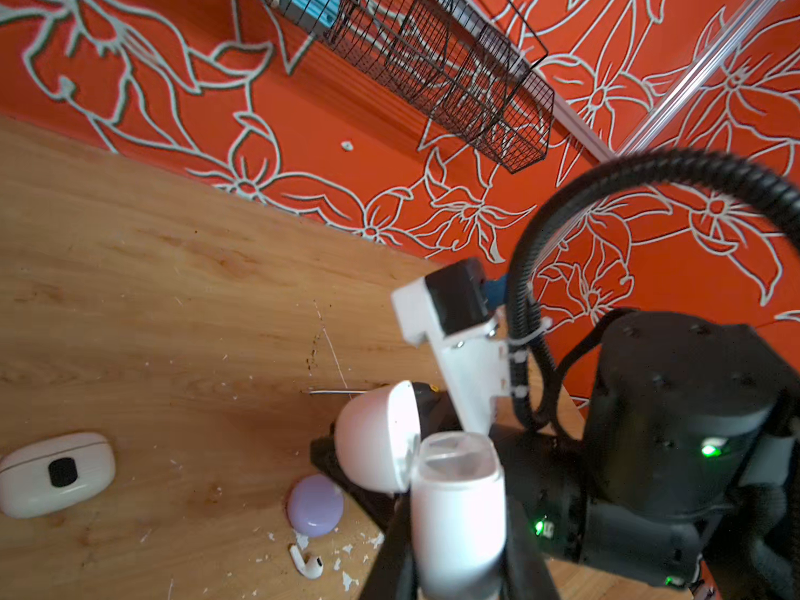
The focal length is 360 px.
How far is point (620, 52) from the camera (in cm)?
68.8
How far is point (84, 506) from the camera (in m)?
0.252
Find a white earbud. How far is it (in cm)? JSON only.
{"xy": [311, 567], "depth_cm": 30.5}
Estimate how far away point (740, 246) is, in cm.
69.8
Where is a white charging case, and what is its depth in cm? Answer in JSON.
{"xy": [59, 470], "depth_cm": 23.9}
